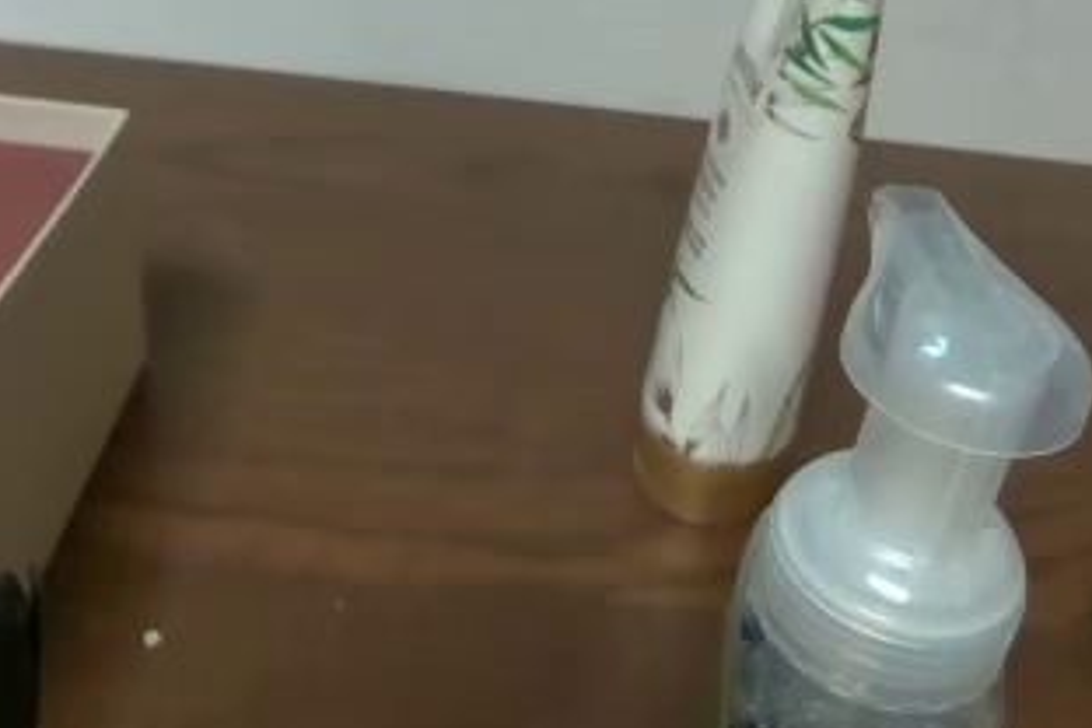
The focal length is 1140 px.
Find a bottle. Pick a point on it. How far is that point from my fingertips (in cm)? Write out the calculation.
Where the fingertips would meet: at (592, 674), depth ≈ 9.5 cm
Bottle: at (880, 575), depth ≈ 16.6 cm
Forward = object depth - fingertip depth = 16.6 - 9.5 = 7.1 cm
Right of the fingertips ≈ 4.2 cm
Down from the fingertips ≈ 1.2 cm
Straight-line distance = √(forward² + right² + down²) = √(7.1² + 4.2² + 1.2²) = 8.3 cm
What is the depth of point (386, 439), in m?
0.37
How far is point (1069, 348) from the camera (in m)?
0.16
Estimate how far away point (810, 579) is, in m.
0.17
